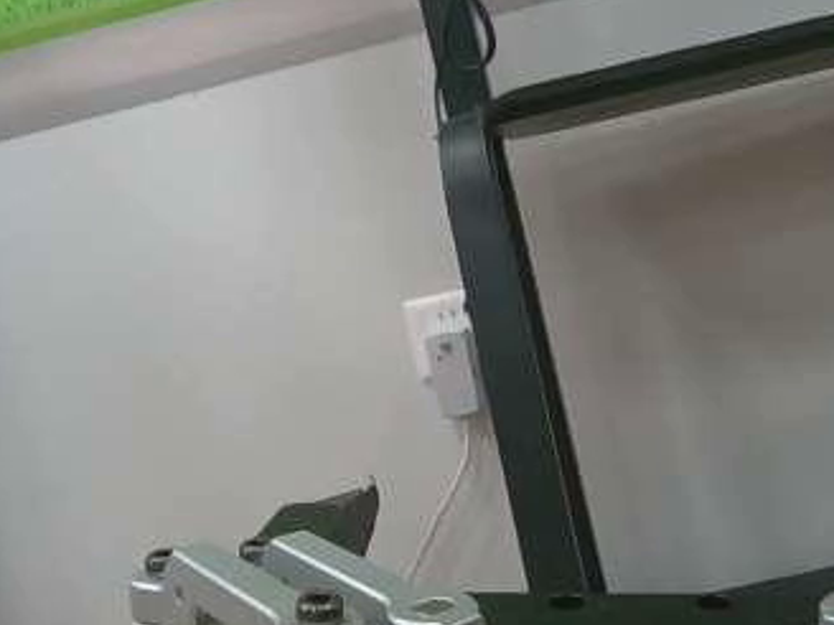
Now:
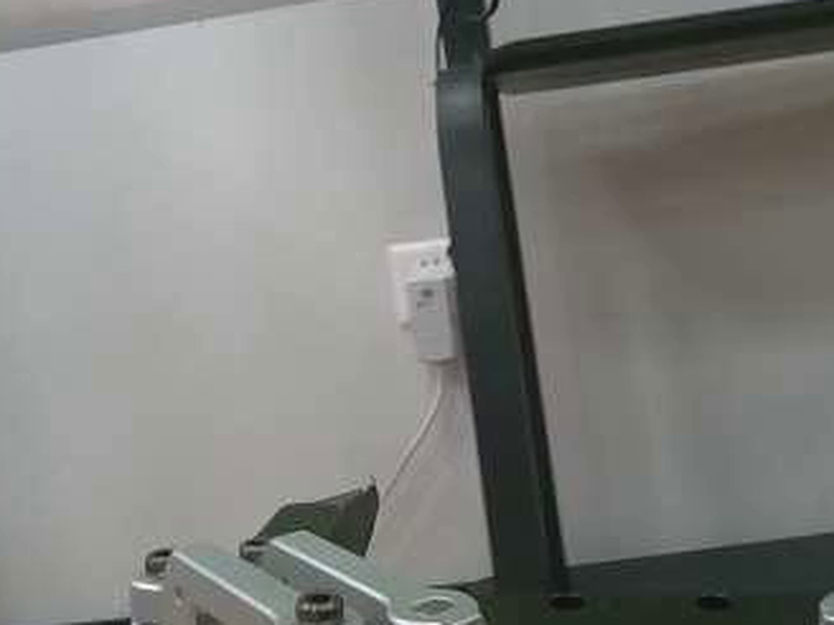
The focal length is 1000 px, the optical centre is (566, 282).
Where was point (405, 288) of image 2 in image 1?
[424, 344]
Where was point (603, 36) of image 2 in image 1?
[605, 75]
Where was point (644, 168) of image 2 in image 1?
[655, 201]
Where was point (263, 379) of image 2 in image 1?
[287, 447]
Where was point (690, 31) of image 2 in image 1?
[693, 63]
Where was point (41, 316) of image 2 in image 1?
[59, 401]
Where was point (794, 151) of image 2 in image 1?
[806, 170]
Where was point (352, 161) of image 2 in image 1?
[359, 219]
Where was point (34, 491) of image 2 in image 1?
[64, 580]
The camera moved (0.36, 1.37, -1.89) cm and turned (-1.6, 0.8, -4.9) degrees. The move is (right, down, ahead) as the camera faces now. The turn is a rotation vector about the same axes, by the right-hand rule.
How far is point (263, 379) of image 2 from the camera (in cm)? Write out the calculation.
Same point in image 1: (287, 447)
Lens distortion: small
Corrected for the turn = (287, 447) rotated by (1.6, -0.8, 4.9) degrees = (261, 394)
Parallax in y = 394 - 379 = 15 px
Pixels from centre = 394 - 282 = 112 px
Depth = (focal length · move down - pixels from centre · move ahead) / parallax = (1000 · 1.37 - 112 · (-1.89)) / 15 = (1370 - (-211.68)) / 15 = 1581.68 / 15 = 105.4 cm
